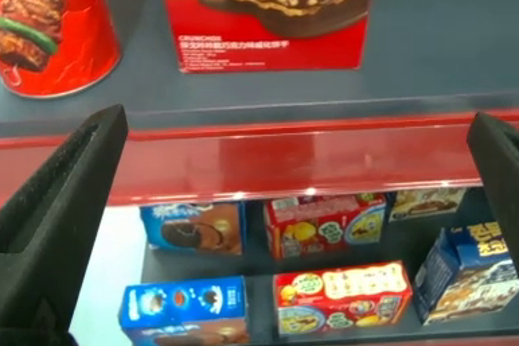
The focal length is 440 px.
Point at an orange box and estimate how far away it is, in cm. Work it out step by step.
Position in the image: (330, 299)
Opposite edges: (275, 305), (411, 290)
Size in pixels = sqrt((411 - 275)^2 + (305 - 290)^2) = 137 px
Physical size ≈ 14.5 cm
Distance from the camera = focal length * physical size / size in pixels = 440 * 14.5 / 137 = 46.6 cm
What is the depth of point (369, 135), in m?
0.201
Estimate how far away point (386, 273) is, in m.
0.482
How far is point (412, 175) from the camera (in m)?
0.212
